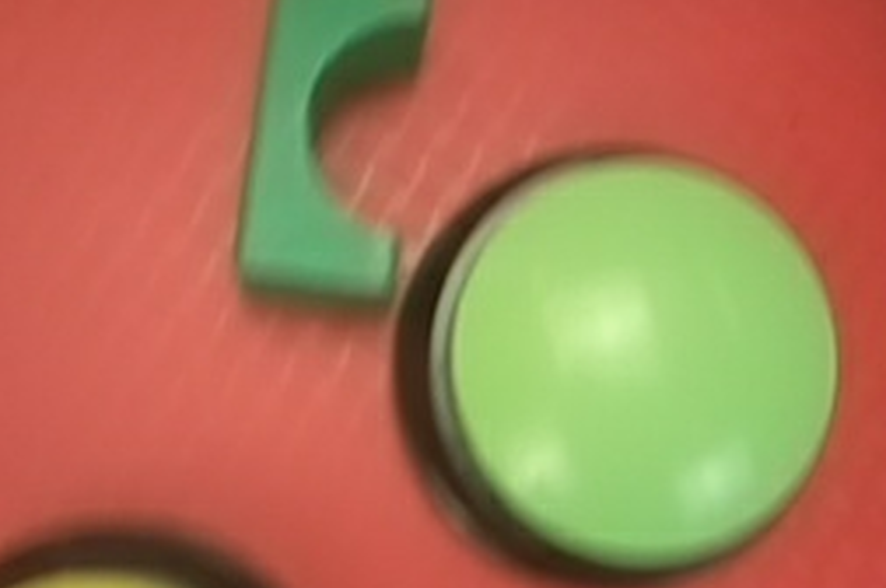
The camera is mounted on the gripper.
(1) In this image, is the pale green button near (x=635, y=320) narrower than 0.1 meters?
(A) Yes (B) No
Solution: (A)
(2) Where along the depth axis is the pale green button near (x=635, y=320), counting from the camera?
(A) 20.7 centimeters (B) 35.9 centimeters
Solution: (A)
